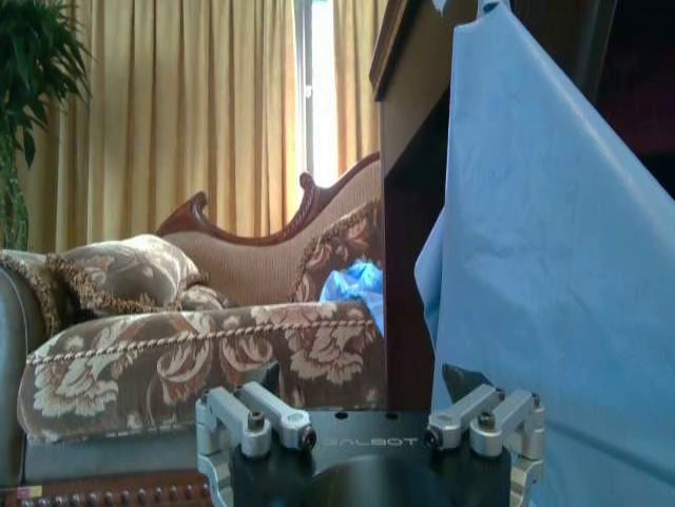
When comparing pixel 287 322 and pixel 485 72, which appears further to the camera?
pixel 287 322

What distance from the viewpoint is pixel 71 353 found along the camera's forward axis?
83.4cm

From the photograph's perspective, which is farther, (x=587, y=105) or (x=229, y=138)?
(x=229, y=138)

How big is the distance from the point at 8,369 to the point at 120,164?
5.975 feet

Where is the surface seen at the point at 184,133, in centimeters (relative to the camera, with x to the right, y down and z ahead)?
(-111.6, -67.3, 242.2)

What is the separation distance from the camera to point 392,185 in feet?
2.013

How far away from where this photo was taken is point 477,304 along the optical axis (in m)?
0.225

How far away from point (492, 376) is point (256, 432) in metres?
0.154

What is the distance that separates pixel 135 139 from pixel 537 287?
2774 millimetres

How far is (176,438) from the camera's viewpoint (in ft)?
2.917

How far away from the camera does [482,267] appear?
22.2cm

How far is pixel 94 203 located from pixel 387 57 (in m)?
2.551

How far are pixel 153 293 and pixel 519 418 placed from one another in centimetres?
114.6

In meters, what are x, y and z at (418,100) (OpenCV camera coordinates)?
(0.095, -0.148, 0.426)

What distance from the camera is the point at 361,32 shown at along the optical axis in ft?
8.403

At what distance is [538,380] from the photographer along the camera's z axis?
19.2 centimetres

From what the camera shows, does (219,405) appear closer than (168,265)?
Yes

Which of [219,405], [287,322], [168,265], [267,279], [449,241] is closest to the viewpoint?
[219,405]

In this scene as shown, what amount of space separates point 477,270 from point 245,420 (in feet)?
0.530

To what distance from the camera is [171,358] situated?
0.848m

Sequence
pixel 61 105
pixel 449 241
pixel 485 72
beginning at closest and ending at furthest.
pixel 485 72 → pixel 449 241 → pixel 61 105

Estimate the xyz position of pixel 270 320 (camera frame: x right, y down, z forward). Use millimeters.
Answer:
(-187, 119, 907)

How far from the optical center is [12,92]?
1707 mm
